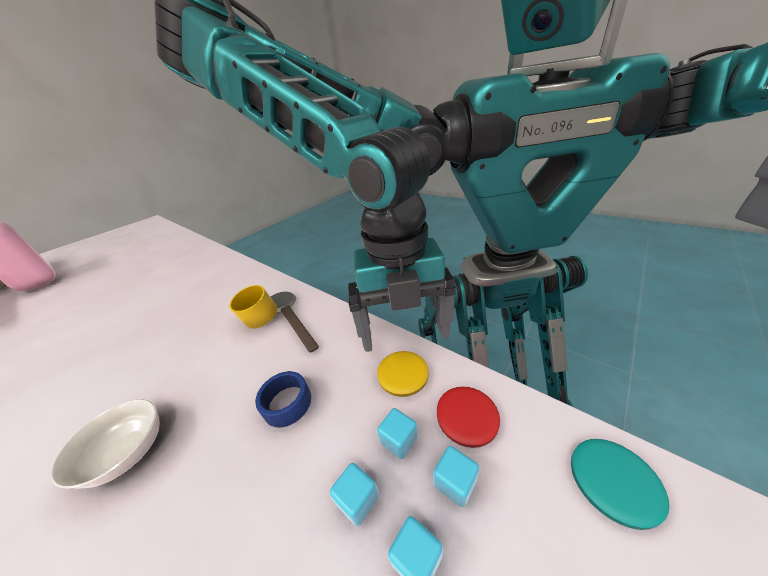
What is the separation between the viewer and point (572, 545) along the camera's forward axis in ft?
0.752

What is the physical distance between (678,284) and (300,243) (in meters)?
2.926

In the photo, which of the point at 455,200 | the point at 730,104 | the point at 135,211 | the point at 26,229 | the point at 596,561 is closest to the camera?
the point at 596,561

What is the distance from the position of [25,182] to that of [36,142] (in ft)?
0.927

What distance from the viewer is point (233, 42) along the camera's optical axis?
0.255 meters

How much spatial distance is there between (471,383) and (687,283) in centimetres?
217.5

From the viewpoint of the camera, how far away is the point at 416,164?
0.231 meters

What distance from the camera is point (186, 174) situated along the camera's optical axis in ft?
8.348

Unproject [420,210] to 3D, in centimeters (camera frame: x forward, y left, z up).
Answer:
(26.8, -3.6, 7.6)

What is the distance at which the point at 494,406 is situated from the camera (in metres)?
0.324

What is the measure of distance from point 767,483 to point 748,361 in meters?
0.598

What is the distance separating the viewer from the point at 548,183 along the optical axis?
52.4 centimetres

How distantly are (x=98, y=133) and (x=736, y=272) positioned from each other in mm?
4478

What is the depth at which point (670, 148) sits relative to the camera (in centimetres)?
204.5

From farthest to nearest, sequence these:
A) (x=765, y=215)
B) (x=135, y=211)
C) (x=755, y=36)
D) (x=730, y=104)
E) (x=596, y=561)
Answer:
(x=135, y=211) → (x=755, y=36) → (x=730, y=104) → (x=596, y=561) → (x=765, y=215)

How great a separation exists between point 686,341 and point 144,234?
2440 millimetres

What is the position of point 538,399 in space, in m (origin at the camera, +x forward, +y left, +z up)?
(0.333, -0.188, -0.136)

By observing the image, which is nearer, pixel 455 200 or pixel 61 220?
pixel 61 220

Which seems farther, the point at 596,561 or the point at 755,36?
the point at 755,36

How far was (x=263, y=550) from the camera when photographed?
251mm

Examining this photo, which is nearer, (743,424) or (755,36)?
(743,424)

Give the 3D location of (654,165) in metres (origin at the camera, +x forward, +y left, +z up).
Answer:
(2.143, -2.123, 0.961)

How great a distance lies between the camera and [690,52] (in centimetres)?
177.5
